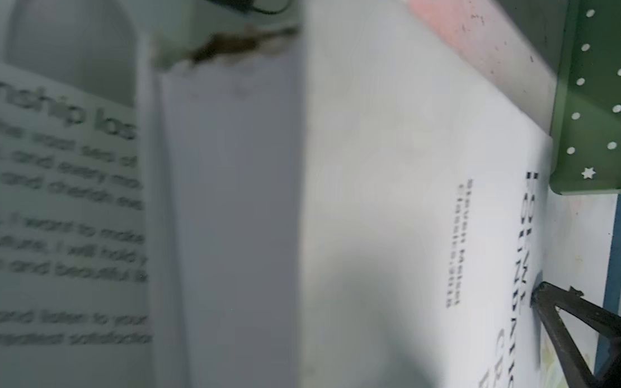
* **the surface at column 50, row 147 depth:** 3.4 in
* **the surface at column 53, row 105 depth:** 3.4 in
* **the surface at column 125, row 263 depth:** 3.6 in
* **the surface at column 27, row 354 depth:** 3.1 in
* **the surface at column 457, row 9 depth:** 10.3 in
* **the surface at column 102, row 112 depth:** 3.6 in
